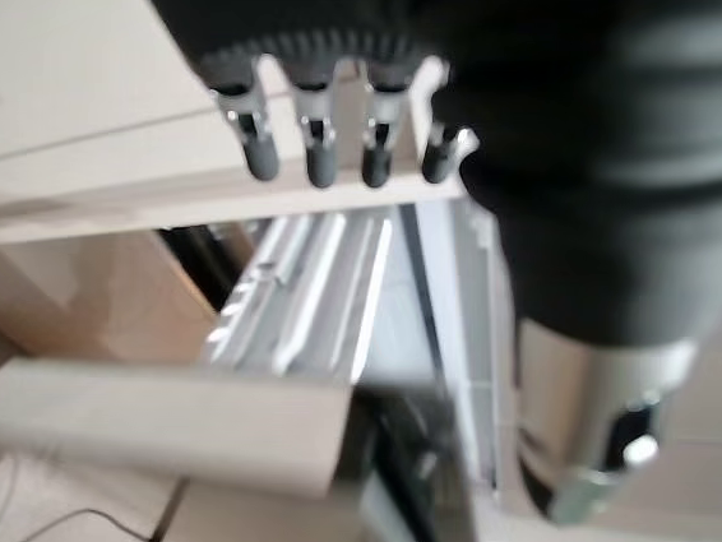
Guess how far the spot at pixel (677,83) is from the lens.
4 cm
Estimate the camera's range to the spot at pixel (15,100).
22 cm
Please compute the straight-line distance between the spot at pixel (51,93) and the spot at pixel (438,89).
24 cm
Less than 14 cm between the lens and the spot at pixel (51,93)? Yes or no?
no
